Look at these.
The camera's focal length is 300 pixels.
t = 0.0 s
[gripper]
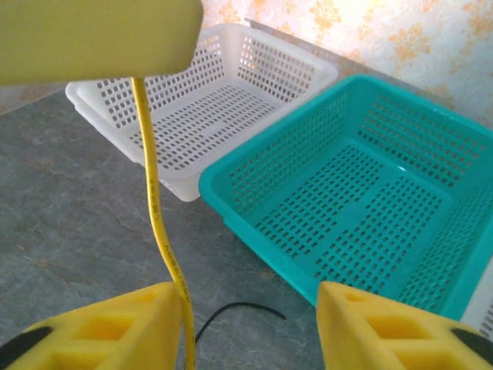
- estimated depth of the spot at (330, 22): 19.5 in.
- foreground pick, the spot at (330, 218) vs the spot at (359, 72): The spot at (330, 218).
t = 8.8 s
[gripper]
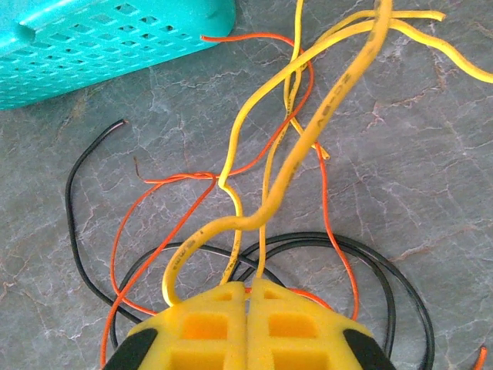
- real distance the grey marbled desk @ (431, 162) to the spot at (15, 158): 11.0 in.
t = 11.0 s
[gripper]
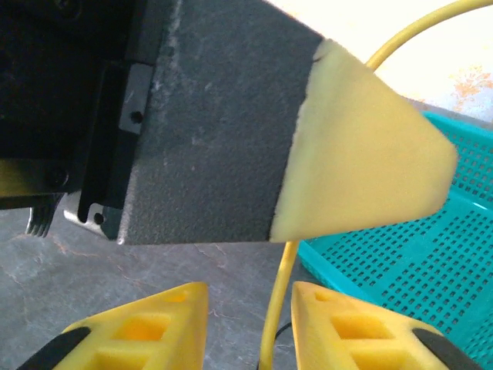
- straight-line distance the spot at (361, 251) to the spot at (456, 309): 4.9 in.
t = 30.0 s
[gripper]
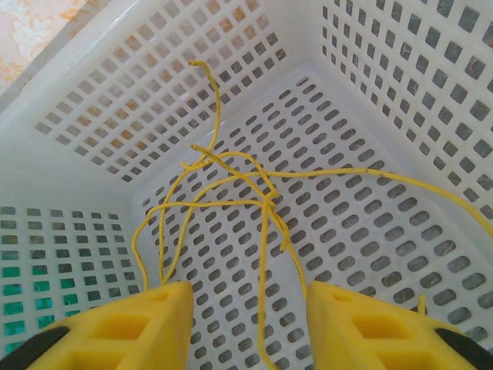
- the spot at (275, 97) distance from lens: 8.9 in.
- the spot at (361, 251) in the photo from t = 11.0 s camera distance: 16.8 in.
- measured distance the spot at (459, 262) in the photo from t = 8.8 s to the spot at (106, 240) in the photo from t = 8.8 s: 7.9 in.
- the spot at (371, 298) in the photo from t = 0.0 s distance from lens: 3.1 in.
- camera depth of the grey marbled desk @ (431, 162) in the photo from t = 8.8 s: 5.5 in.
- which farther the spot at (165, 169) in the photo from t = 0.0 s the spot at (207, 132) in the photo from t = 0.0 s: The spot at (207, 132) in the photo from t = 0.0 s.
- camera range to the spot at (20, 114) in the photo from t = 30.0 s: 7.3 in.
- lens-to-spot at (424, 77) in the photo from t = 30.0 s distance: 5.3 in.
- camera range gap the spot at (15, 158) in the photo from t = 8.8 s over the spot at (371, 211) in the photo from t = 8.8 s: 3.2 in.
